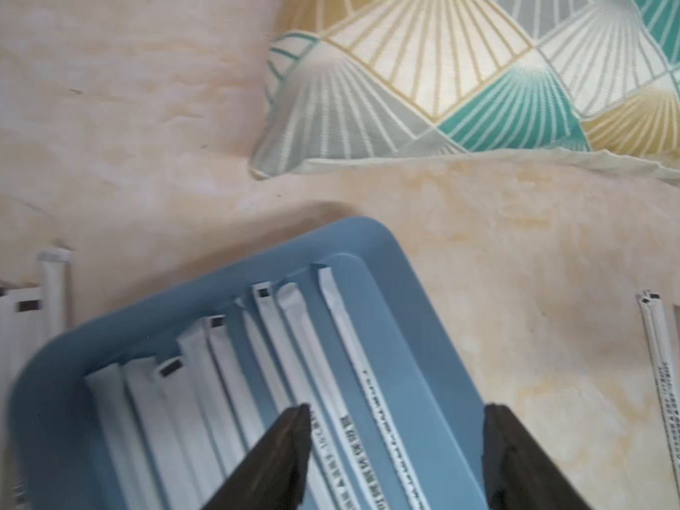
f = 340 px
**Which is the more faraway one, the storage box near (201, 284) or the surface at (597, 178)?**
the surface at (597, 178)

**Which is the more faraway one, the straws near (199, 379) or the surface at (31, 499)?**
the straws near (199, 379)

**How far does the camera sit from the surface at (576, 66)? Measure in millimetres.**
183 mm

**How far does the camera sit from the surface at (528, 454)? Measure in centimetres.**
7.1 cm

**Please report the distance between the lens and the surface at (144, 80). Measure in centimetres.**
25.1 cm

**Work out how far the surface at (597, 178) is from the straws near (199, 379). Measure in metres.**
0.453 m

